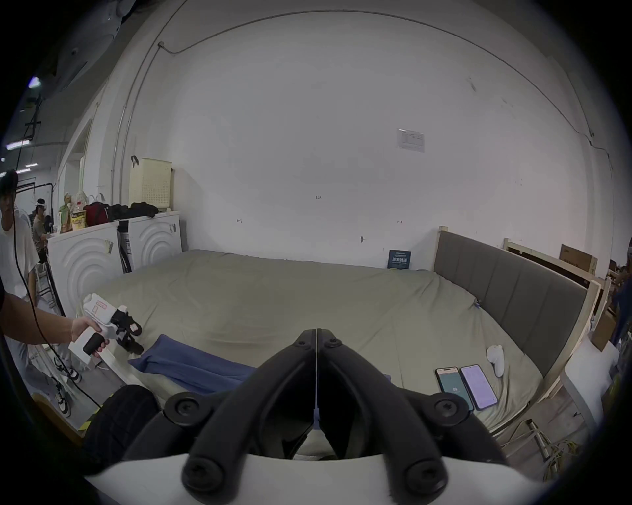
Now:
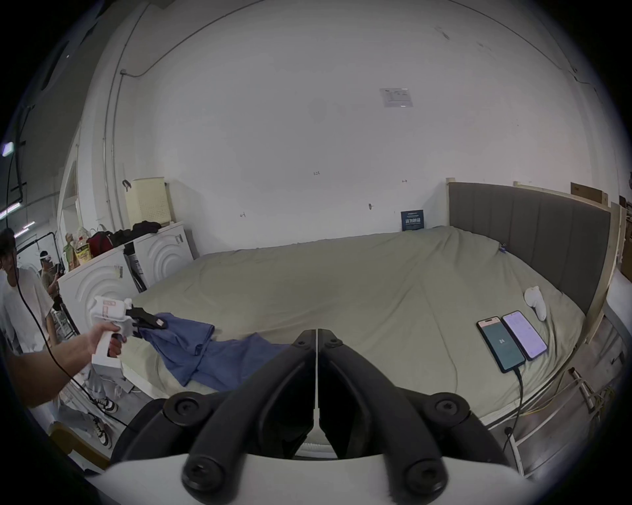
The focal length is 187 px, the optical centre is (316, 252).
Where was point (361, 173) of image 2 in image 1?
[360, 206]
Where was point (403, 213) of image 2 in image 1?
[391, 251]
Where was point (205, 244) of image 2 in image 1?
[196, 239]
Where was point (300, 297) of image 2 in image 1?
[280, 316]
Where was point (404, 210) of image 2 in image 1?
[393, 248]
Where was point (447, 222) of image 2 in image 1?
[431, 268]
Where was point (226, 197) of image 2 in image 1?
[227, 199]
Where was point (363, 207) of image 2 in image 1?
[355, 238]
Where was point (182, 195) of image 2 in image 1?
[185, 185]
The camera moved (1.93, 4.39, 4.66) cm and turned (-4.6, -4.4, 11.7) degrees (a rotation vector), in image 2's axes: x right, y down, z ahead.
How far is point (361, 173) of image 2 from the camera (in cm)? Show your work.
In image 1: (360, 206)
Lens distortion: too large to triangulate
Depth by eye ≈ 119.8 cm
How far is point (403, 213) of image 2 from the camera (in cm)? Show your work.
In image 1: (391, 251)
Lens distortion: too large to triangulate
Depth by eye ≈ 124.6 cm
